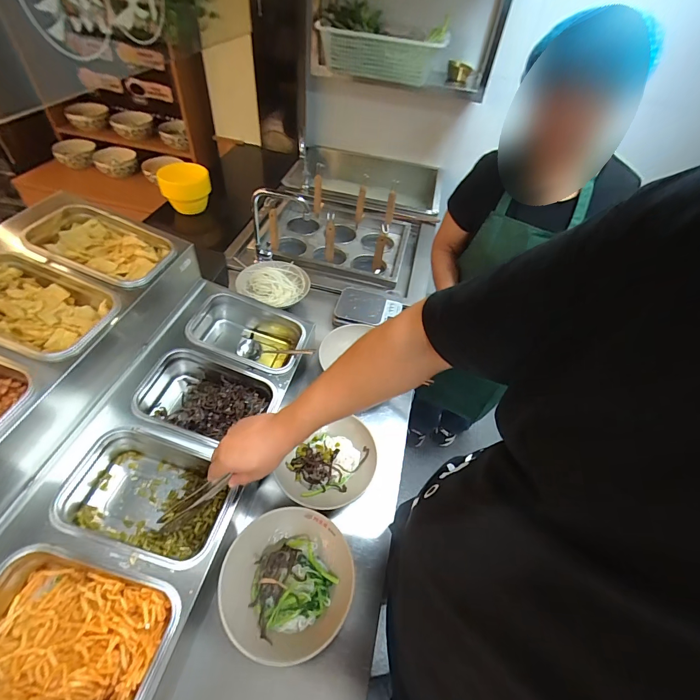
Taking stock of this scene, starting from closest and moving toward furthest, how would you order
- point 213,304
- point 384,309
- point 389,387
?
point 389,387, point 213,304, point 384,309

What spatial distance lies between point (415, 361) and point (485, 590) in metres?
0.244

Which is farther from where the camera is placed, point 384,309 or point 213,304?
point 384,309

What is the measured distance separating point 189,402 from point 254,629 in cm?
42.5

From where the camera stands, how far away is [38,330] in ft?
1.936

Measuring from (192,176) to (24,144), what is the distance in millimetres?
1150

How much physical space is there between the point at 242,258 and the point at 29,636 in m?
1.058

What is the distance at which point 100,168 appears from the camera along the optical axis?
5.818 ft

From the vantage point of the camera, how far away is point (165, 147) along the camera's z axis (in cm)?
169.6

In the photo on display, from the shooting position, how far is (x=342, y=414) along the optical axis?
0.500 m

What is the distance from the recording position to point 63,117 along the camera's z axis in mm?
1614

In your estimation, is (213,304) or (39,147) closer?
(213,304)

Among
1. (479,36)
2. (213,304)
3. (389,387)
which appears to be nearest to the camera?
(389,387)

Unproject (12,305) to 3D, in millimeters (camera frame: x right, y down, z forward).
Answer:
(-558, -74, 593)

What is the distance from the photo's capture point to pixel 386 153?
98.32 inches

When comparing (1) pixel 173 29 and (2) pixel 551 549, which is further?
(1) pixel 173 29

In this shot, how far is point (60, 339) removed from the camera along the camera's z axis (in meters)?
0.603

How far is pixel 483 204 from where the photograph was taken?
0.928m

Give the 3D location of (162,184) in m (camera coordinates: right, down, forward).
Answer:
(-0.648, -0.572, 1.235)

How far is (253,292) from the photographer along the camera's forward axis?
3.362ft

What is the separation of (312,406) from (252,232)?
2.894ft

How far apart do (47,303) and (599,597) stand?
827 mm

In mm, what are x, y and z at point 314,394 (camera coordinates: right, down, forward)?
(-48, 60, 489)
